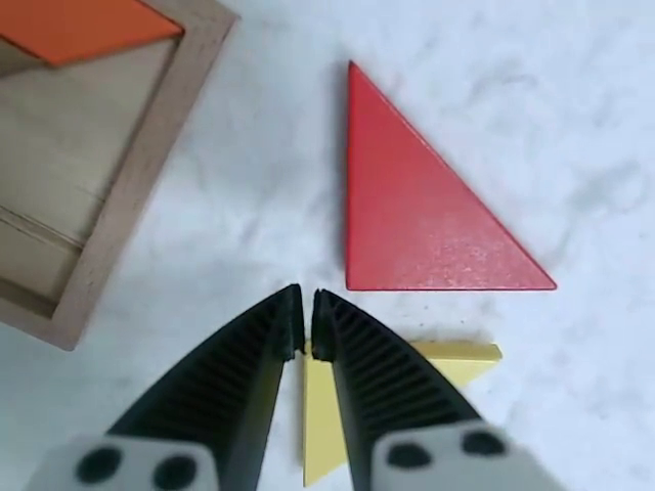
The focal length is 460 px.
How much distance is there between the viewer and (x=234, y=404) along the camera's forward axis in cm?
8.8

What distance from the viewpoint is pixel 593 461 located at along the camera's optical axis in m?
0.19

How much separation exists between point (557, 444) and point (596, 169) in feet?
0.36

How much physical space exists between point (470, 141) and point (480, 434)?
0.283 ft

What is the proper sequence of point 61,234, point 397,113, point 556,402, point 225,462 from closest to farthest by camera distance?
point 225,462
point 397,113
point 61,234
point 556,402

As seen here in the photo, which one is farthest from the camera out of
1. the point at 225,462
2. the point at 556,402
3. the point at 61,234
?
the point at 556,402

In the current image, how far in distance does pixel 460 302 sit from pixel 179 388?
9.9cm

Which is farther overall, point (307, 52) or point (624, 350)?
point (624, 350)

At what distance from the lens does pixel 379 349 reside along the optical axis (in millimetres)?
107

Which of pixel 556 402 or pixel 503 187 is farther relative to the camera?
pixel 556 402

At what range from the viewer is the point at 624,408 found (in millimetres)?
176

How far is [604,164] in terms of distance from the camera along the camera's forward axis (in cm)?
13.9

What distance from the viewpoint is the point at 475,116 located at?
13.3 cm

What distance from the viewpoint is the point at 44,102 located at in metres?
0.13

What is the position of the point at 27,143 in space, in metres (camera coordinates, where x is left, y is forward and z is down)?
(0.091, 0.135, -0.030)

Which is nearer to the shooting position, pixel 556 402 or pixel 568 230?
pixel 568 230

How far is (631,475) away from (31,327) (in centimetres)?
23.5

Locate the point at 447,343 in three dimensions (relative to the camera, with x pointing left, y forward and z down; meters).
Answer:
(-0.039, 0.163, 0.034)

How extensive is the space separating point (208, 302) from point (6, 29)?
94mm

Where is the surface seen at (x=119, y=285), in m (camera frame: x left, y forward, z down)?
(0.074, 0.156, 0.013)

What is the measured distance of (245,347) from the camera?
0.11 metres

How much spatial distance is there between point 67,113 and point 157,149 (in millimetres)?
28

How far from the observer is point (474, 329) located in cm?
16.2
